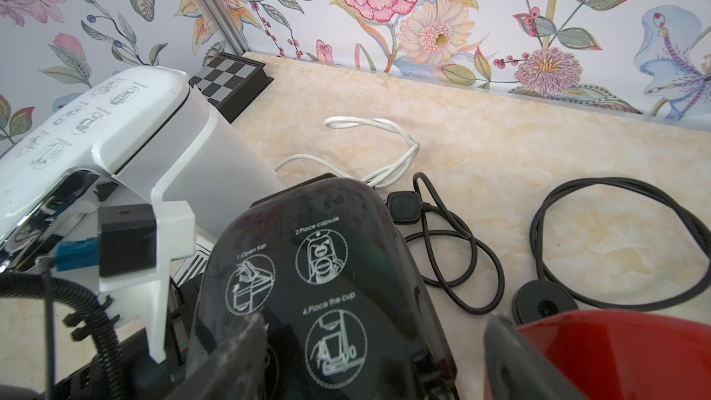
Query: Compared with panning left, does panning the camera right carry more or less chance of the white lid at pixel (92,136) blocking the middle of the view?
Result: less
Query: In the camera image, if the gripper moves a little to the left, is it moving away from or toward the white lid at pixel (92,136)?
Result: toward
